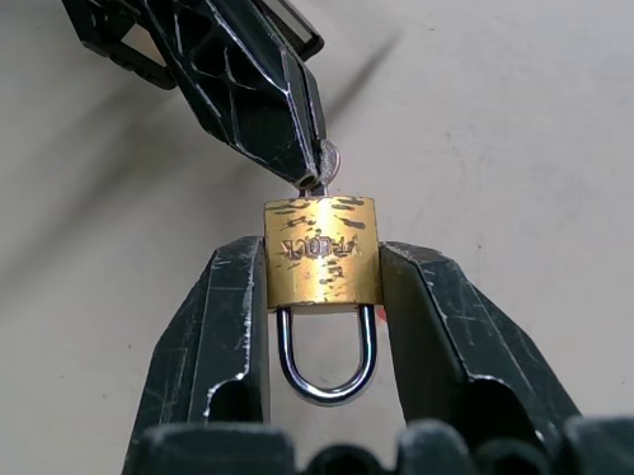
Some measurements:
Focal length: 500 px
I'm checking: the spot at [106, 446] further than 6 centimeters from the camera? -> yep
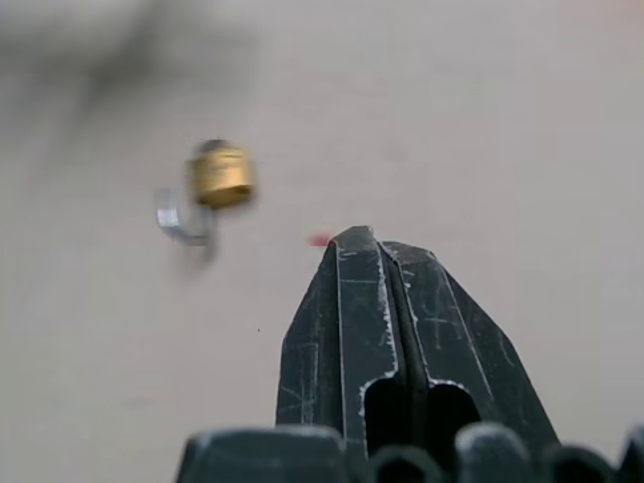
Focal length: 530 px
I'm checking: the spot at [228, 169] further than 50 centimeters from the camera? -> nope
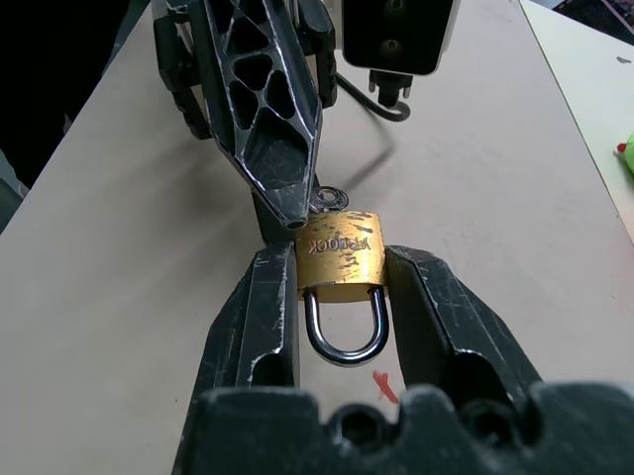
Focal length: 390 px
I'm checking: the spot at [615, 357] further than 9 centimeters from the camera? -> yep
